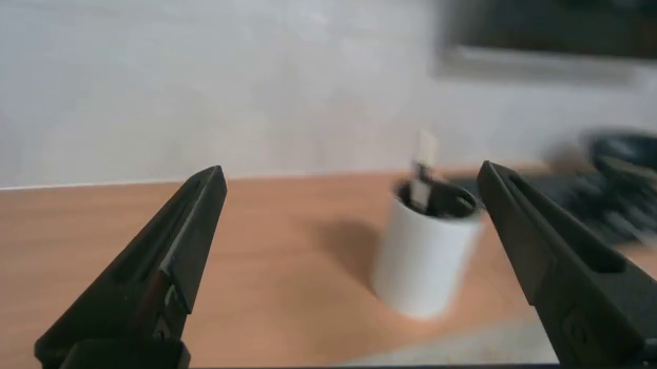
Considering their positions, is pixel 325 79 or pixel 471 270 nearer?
pixel 471 270

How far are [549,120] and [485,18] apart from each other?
60.3cm

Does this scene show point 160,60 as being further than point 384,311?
Yes

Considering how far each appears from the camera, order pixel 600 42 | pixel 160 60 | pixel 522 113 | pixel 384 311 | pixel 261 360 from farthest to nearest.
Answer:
1. pixel 522 113
2. pixel 600 42
3. pixel 160 60
4. pixel 384 311
5. pixel 261 360

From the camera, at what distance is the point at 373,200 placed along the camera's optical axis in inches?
35.47

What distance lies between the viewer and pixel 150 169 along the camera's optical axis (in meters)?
0.864

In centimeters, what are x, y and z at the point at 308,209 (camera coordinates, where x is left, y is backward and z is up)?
(4.8, -82.5, -6.0)

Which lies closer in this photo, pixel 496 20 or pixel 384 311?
pixel 384 311

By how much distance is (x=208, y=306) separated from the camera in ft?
1.758

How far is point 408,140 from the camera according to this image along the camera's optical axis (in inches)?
41.80

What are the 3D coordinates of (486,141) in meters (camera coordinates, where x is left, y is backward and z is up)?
(-0.542, -1.163, 0.146)

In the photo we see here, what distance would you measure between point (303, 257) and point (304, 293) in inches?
3.66

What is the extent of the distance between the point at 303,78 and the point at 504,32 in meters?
0.513

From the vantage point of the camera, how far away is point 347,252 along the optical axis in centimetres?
69.6

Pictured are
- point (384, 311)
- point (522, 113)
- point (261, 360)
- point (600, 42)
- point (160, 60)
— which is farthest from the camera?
point (522, 113)

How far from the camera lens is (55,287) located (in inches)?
21.04

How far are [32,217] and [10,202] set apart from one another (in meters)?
0.086

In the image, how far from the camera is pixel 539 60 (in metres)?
1.038

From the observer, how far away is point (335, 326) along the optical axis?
53.2 centimetres

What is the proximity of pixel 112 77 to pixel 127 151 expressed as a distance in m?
0.176

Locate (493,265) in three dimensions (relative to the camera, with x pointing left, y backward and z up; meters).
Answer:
(-0.351, -0.718, -0.172)

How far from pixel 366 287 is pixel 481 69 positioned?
0.768 meters

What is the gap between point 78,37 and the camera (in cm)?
68.9
